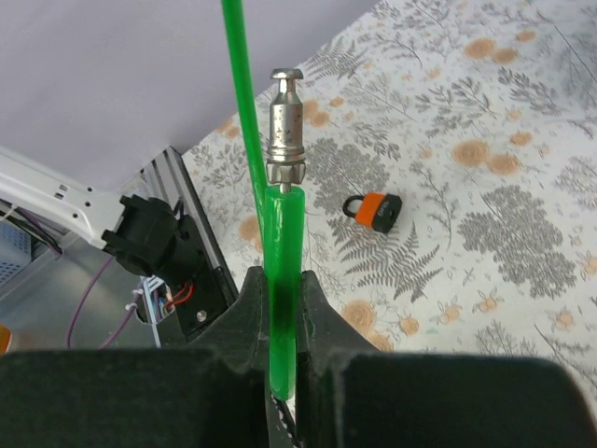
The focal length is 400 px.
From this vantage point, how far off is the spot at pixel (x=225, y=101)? 78.1 cm
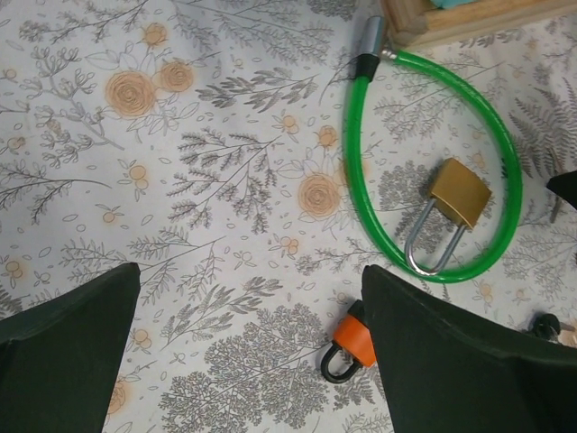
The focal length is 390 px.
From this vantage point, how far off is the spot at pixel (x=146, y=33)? 31.5 cm
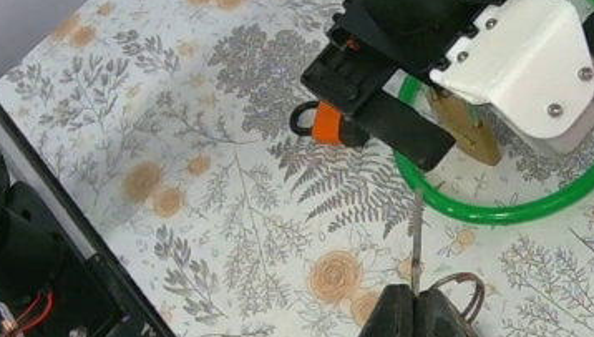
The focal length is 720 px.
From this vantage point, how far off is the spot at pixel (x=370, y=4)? 32.3 cm
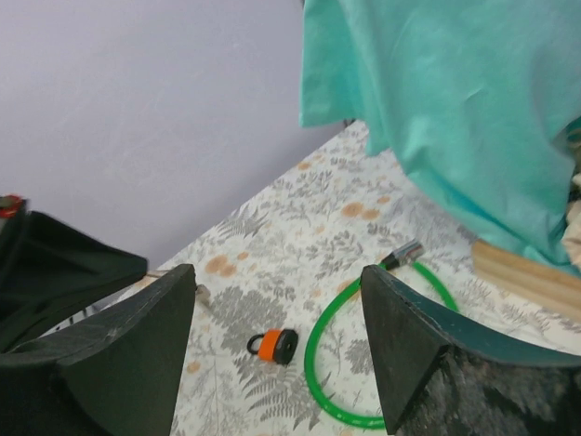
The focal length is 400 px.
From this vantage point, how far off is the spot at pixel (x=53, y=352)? 6.9 cm
